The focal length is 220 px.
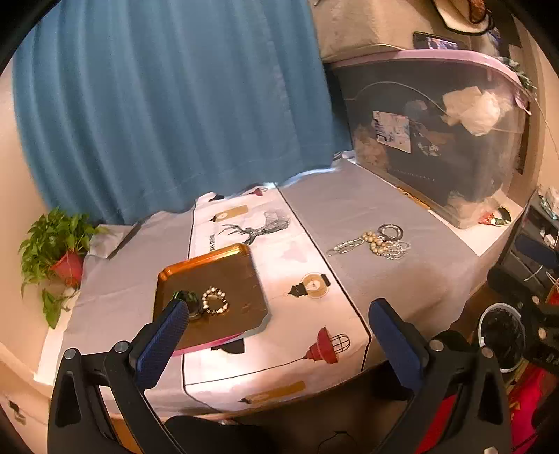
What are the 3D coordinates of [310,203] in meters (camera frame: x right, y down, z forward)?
(0.101, -0.103, 0.654)

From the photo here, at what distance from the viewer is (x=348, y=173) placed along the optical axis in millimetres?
764

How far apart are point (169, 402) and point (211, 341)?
0.161 meters

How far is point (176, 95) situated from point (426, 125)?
770 mm

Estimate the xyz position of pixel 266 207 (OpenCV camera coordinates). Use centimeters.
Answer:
(-3.6, -9.4, 68.6)

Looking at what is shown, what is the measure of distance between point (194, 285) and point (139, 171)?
21.17 inches

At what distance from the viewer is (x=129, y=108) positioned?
1.712ft

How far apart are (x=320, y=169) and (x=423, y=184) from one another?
443 mm

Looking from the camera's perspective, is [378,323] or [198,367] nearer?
[378,323]

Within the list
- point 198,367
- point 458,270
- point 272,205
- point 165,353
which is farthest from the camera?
point 272,205

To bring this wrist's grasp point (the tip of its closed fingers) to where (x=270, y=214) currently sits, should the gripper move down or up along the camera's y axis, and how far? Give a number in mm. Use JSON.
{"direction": "up", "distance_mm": 104}

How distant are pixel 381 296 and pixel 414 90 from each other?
0.499 meters

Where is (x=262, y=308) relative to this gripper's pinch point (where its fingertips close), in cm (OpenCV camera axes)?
(-2.9, 10.0, 26.0)

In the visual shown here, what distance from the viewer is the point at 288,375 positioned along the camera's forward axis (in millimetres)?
287

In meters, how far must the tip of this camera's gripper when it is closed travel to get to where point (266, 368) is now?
0.238

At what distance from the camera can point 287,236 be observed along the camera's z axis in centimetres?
54.8

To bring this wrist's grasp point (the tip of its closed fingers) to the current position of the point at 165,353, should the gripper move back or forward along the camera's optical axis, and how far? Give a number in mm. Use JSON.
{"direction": "back", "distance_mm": 54}

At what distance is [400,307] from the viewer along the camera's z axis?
32.3 cm

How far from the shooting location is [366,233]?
0.492 metres

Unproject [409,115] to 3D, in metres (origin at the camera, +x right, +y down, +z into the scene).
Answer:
(0.351, -0.325, 0.427)

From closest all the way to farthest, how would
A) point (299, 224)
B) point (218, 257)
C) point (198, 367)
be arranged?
point (198, 367) → point (218, 257) → point (299, 224)

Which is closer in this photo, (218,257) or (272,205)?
(218,257)

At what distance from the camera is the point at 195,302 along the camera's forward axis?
0.404m

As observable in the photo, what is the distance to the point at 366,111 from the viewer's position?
0.598 m

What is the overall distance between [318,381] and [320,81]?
2.779ft

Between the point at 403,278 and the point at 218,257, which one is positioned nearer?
the point at 403,278

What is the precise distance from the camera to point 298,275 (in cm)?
43.9
